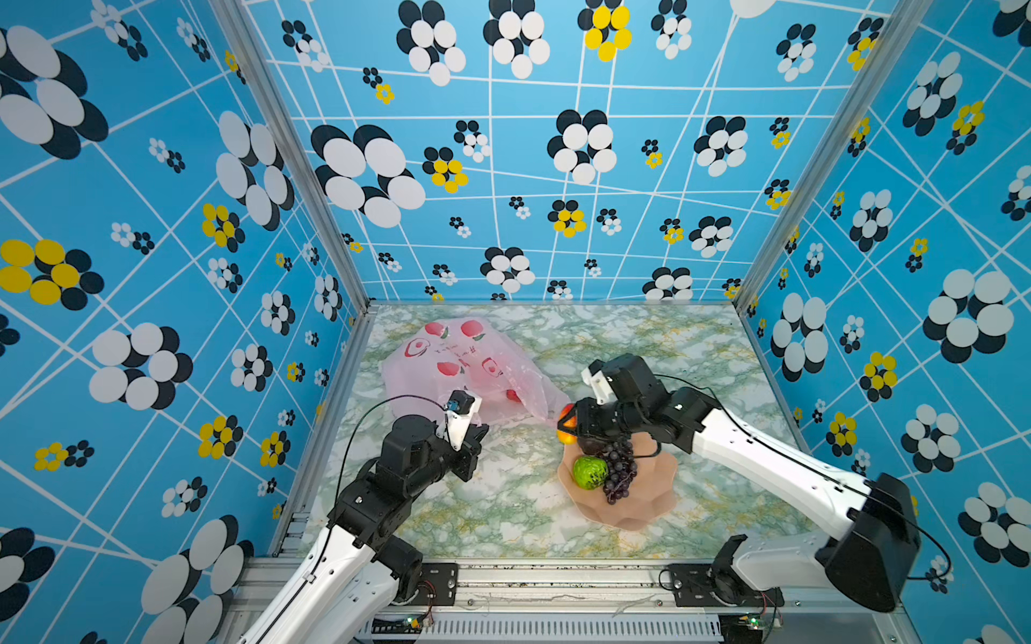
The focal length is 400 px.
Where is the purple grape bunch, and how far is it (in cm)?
(620, 479), 83.0 cm
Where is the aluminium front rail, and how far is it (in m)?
(523, 600), 0.739 m
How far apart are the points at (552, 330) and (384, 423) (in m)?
0.520
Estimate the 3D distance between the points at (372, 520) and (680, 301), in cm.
108.7
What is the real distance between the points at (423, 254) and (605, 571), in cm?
91.4
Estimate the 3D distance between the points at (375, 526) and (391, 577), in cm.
18.9
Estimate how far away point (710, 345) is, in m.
1.119
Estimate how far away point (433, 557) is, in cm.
78.7
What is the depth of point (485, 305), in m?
1.226
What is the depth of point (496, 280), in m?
1.219
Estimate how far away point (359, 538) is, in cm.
49.3
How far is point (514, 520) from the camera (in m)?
0.832
